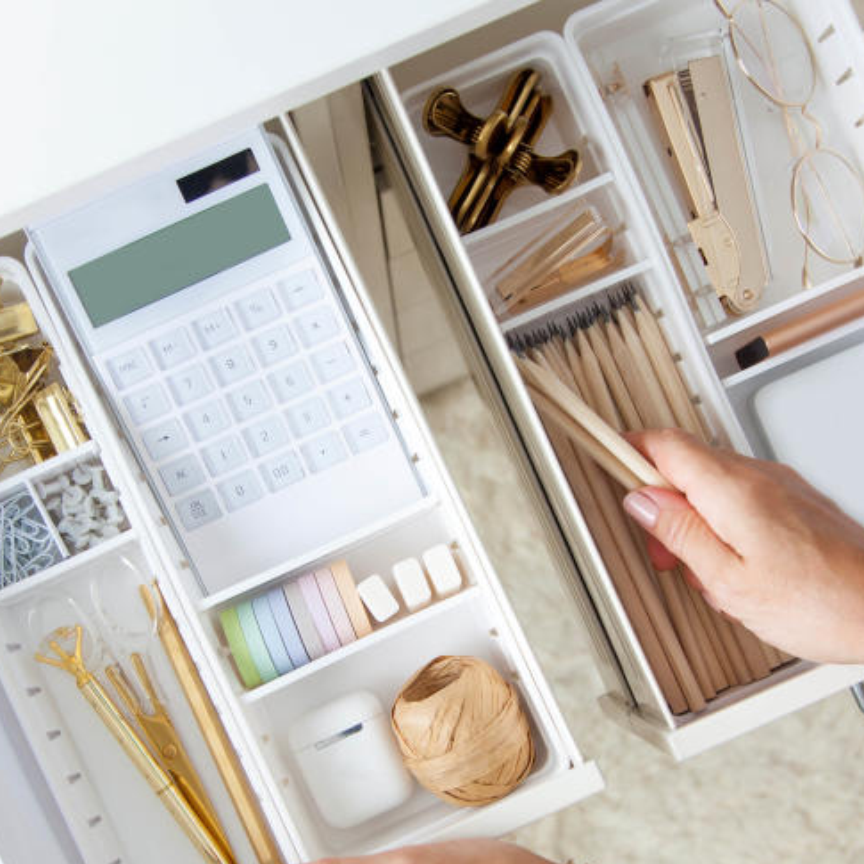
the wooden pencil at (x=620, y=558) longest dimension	17.0 cm.
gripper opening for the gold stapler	3.0 cm.
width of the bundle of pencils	6.5 cm.
